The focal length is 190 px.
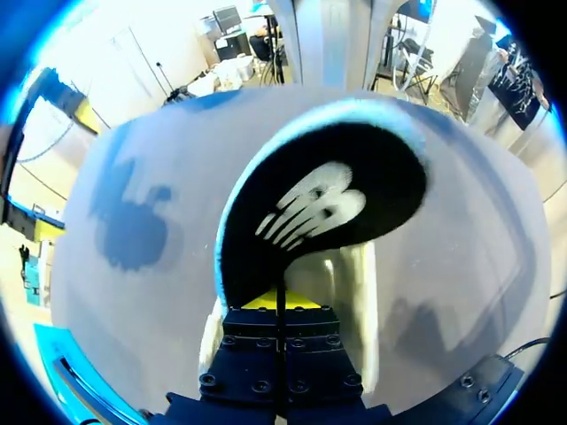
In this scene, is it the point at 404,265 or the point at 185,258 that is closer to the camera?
the point at 404,265

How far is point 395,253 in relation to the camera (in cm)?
16.1

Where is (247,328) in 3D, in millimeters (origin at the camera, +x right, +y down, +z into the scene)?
(-15, 48, 70)

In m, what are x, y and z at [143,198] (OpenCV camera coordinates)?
(-0.216, -0.028, 0.234)

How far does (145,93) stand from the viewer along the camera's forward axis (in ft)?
4.266

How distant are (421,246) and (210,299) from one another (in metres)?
0.229

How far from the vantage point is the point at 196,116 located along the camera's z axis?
0.291 meters

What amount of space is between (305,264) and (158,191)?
0.231 metres

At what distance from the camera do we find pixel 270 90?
0.286m

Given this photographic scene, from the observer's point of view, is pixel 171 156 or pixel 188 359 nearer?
pixel 188 359

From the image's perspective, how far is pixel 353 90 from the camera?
26.4 centimetres

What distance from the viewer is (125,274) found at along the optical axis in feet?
0.627

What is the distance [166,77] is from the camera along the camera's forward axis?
55.84 inches

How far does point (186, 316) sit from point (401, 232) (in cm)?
24.7

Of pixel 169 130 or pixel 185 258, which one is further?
pixel 169 130

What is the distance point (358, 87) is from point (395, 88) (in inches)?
62.31

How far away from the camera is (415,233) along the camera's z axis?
6.49 inches
